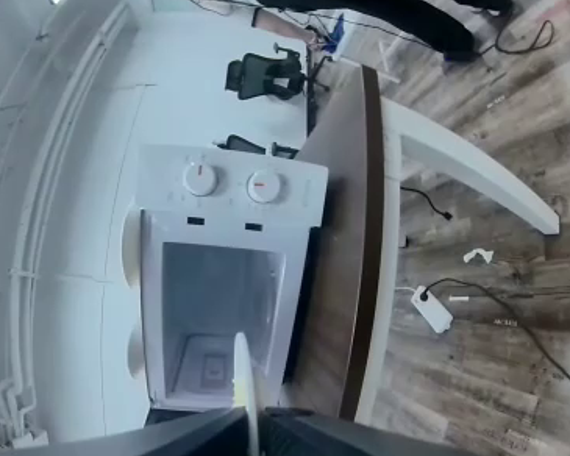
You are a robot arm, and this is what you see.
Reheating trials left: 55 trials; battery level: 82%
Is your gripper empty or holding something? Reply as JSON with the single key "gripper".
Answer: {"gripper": "holding something"}
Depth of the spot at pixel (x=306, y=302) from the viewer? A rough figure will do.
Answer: Roughly 36 cm.
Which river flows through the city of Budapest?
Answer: The Danube
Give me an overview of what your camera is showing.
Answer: The view is turned on its side and shows a white microwave with two knobs on a brown-topped table with white legs. A thin white object sticks out from the gripper at the bottom edge, in front of the microwave. Beyond are dark office chairs and a white wall, and cables and a white power strip lie on the floor.
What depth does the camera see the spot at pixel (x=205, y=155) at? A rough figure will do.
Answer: Roughly 27 cm.
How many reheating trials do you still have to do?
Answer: I still have 55 trials left to do.
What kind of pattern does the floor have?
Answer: Wood-grain planks
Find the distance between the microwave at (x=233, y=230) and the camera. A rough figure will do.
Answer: Roughly 32 cm.
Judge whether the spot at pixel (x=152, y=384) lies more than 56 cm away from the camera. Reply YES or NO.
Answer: NO.
